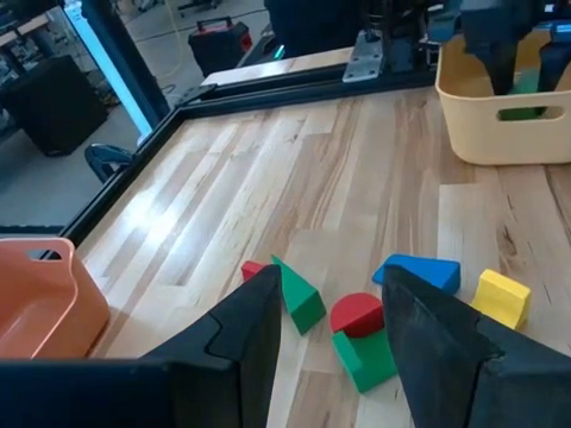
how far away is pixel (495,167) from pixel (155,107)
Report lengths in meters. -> I get 2.065 m.
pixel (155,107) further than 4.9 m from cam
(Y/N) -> N.
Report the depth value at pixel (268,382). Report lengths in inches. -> About 3.3 in.
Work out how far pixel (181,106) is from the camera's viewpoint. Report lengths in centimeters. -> Roughly 65.8 cm.
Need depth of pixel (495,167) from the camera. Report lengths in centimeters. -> Estimated at 34.7 cm.
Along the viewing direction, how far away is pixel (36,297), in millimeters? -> 399 mm from the camera.
